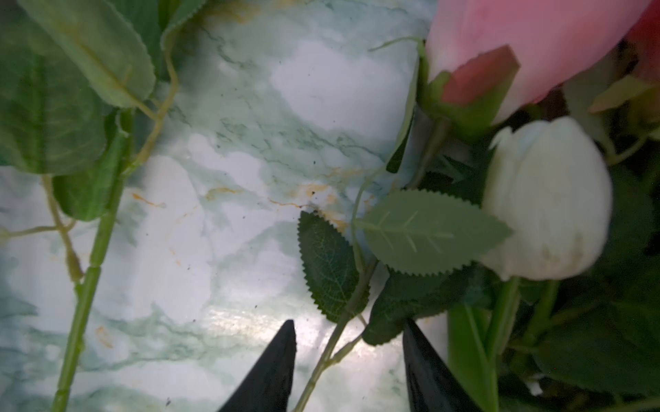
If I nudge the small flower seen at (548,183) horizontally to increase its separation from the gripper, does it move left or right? right
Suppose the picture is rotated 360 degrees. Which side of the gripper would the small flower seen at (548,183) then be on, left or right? right
